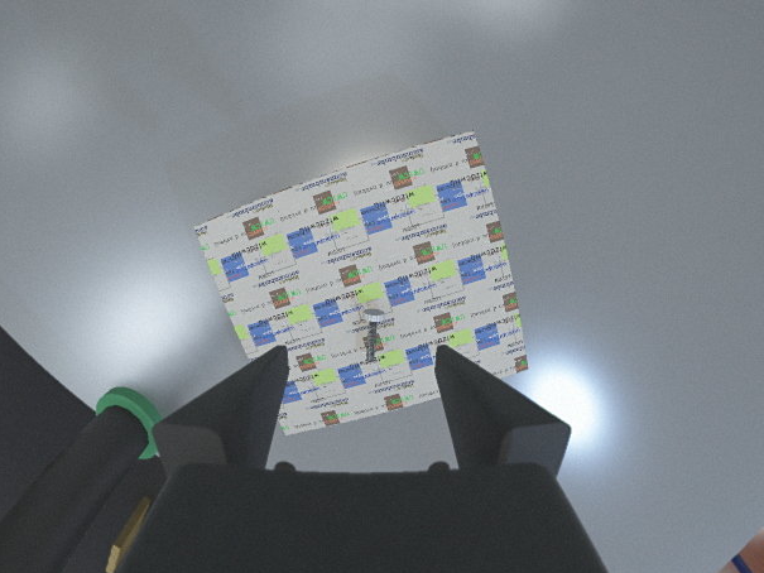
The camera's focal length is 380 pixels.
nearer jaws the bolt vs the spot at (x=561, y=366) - The bolt.
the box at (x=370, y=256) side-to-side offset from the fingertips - Right by 6 mm.
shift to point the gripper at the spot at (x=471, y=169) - Right by 70 mm, then up by 88 mm.
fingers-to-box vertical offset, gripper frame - Up by 29 mm.
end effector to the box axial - 91 mm.
